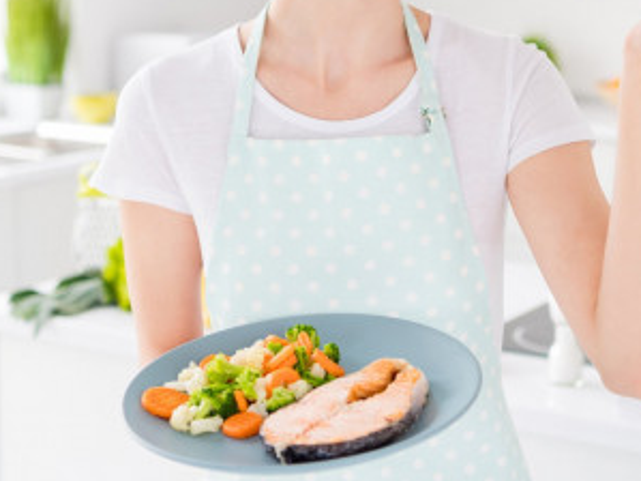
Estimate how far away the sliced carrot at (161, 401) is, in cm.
110.0
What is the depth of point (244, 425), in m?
1.099
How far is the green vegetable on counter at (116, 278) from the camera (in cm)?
242.6
